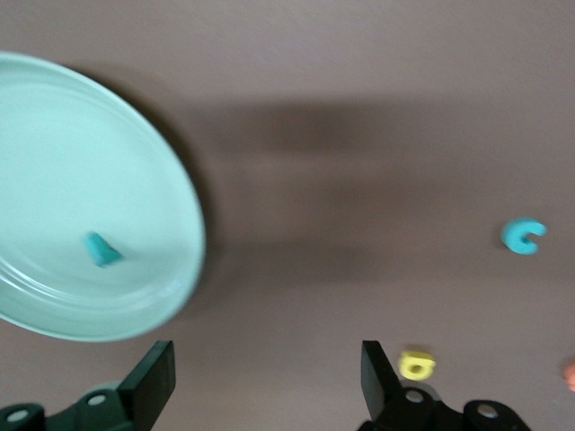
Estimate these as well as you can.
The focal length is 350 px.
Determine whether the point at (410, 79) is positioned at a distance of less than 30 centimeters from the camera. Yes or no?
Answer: yes
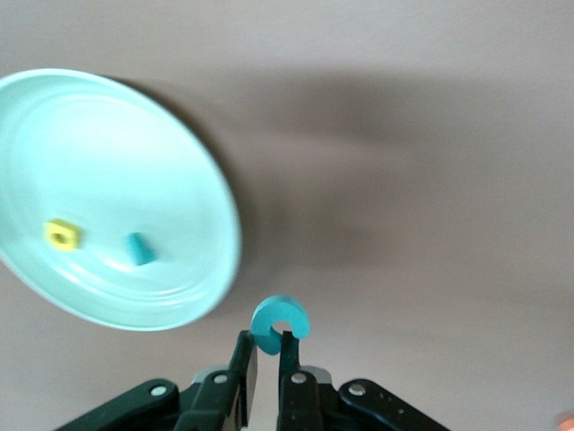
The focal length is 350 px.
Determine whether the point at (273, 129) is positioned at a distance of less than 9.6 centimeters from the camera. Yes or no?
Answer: no
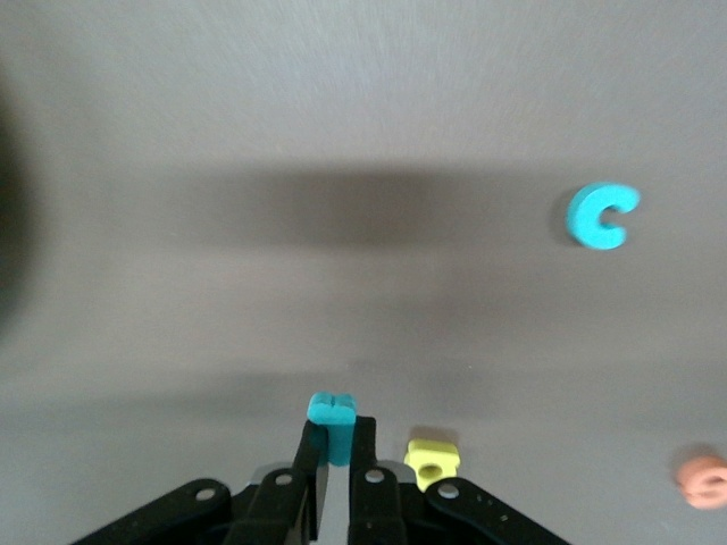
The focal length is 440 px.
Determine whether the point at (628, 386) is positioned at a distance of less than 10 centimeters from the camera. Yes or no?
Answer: no
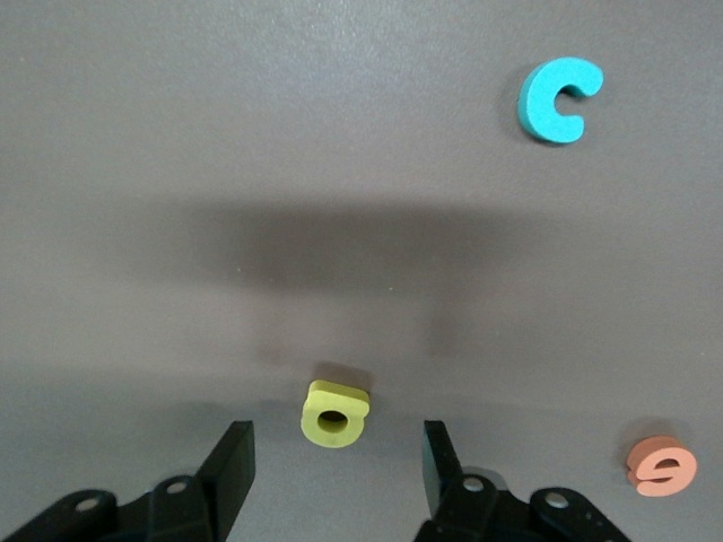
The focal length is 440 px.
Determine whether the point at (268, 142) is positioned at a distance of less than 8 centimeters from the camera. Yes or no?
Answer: no
